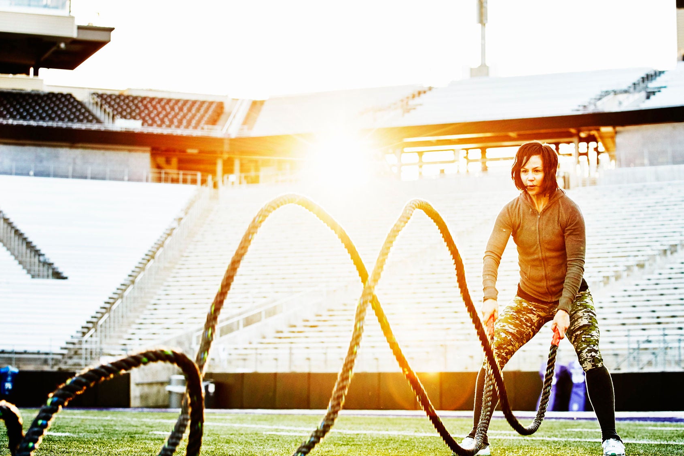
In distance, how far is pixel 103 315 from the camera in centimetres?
2175

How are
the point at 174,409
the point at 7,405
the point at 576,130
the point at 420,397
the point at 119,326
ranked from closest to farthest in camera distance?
the point at 7,405, the point at 420,397, the point at 174,409, the point at 119,326, the point at 576,130

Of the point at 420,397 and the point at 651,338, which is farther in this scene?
the point at 651,338

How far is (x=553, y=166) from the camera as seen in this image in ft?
16.6

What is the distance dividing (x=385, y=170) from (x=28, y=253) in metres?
13.6

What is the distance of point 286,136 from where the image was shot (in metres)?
36.6

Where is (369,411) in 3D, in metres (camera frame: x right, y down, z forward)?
(0.43, 2.93, 14.13)

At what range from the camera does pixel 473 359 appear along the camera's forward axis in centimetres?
1665

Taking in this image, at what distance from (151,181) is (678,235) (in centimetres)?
2014

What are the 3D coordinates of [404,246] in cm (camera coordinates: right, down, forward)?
(171, 51, 2422)

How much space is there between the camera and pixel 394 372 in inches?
620

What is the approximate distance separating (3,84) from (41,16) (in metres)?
3.67

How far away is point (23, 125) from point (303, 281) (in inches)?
663

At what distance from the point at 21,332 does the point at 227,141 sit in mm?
16920

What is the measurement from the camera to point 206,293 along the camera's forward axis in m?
23.2

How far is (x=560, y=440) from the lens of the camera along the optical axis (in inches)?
246

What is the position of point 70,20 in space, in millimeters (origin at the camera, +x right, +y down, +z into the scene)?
(-11553, -8817, 38113)

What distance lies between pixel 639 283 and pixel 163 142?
21806 mm

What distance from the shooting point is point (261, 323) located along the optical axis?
20159mm

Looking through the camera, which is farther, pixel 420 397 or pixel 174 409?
pixel 174 409

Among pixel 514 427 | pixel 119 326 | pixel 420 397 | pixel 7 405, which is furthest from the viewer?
pixel 119 326

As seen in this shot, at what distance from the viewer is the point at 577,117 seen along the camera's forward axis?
31912 millimetres

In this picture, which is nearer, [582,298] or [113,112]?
[582,298]
